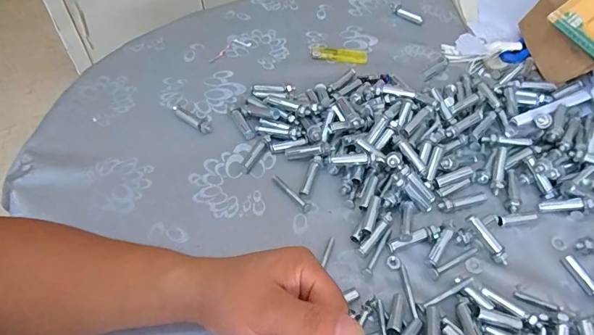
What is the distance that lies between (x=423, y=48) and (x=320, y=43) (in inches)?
5.78

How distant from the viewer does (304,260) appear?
28.3 centimetres

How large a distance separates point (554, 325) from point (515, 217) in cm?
10.9

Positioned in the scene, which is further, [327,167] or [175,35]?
[175,35]

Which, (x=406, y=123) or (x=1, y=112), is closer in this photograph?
(x=406, y=123)

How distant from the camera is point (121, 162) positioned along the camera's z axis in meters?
0.443

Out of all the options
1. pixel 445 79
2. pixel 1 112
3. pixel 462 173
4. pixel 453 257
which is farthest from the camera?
pixel 1 112

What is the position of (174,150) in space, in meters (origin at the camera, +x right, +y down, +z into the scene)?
(-0.138, -0.019, 0.457)

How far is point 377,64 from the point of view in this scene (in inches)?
22.04

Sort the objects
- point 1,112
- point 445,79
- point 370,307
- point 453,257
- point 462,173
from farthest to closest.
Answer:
point 1,112 > point 445,79 > point 462,173 > point 453,257 > point 370,307

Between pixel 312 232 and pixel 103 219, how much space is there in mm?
210

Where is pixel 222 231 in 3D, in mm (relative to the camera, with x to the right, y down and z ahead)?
(-74, 64, 405)

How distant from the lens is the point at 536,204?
43.5cm

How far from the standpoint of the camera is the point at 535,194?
1.446 ft

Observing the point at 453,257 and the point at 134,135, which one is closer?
the point at 453,257

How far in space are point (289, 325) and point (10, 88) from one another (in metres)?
1.683

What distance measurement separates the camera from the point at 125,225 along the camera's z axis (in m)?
0.404

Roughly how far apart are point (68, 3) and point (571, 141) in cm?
109.5

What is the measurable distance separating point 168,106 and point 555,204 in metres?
0.449

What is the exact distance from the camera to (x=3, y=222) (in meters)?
0.325

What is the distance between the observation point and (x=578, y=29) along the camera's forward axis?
19.81 inches

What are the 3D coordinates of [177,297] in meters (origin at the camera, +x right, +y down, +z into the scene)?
(-0.087, 0.095, 0.294)

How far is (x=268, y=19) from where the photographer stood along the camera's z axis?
607mm
